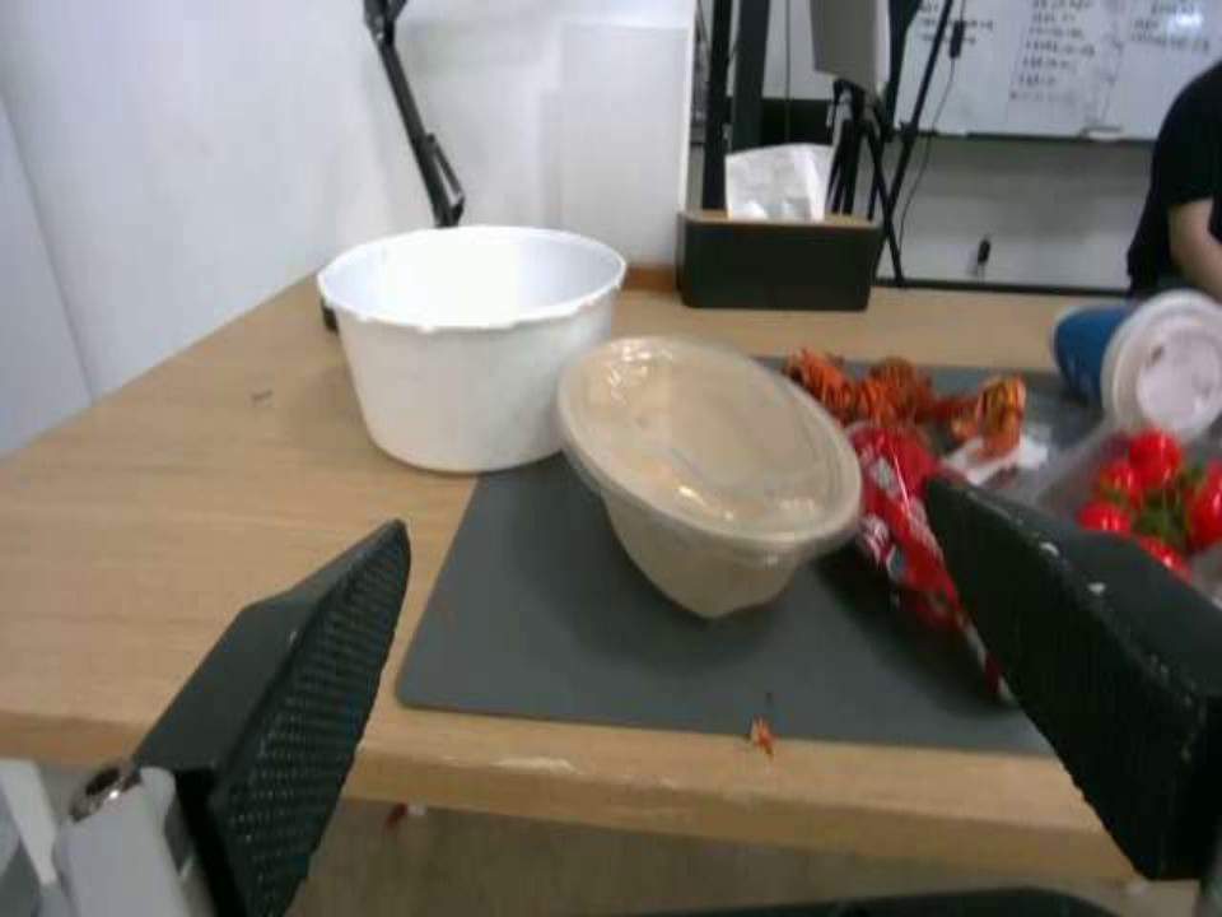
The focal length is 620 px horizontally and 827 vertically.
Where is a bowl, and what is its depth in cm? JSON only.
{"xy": [732, 494], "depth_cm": 28.2}
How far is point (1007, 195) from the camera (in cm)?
266.4
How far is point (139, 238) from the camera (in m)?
0.873
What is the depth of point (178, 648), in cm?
31.2
